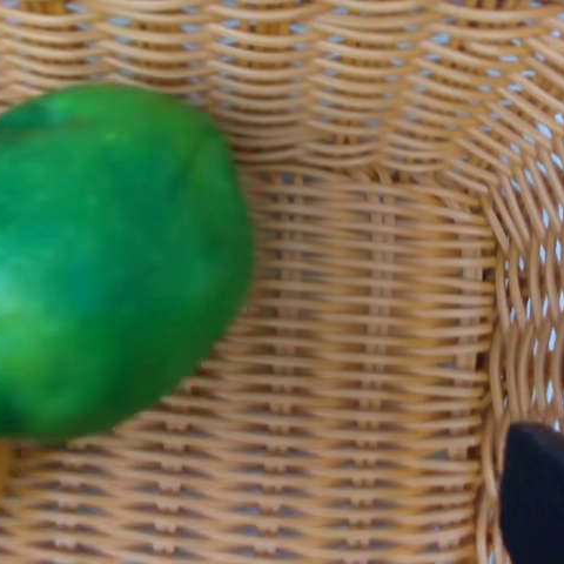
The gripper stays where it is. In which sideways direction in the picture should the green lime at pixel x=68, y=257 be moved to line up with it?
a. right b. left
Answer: a
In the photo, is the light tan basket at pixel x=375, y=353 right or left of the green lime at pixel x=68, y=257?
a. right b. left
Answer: a
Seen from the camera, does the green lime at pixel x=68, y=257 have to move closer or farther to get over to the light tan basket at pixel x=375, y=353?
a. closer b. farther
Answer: b
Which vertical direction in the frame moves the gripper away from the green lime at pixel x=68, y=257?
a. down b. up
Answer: a
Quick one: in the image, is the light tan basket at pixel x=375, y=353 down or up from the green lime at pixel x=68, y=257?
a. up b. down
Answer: b
